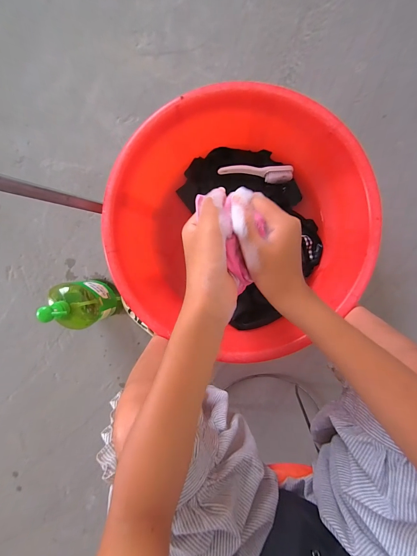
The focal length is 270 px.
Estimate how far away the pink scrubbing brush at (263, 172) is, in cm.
68.3
